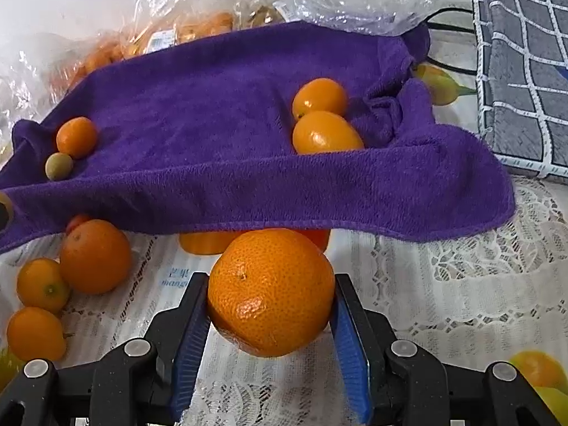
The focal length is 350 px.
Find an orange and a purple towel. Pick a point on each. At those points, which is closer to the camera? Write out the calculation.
Orange: pixel (271, 287), depth ≈ 9.6 cm
Purple towel: pixel (193, 122), depth ≈ 26.3 cm
Depths: 9.6 < 26.3
Closer to the camera: orange
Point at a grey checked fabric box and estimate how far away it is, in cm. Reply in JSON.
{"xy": [543, 18], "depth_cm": 20.4}
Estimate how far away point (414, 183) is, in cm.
13.7
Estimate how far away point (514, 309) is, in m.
0.111
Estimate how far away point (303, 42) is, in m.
0.293
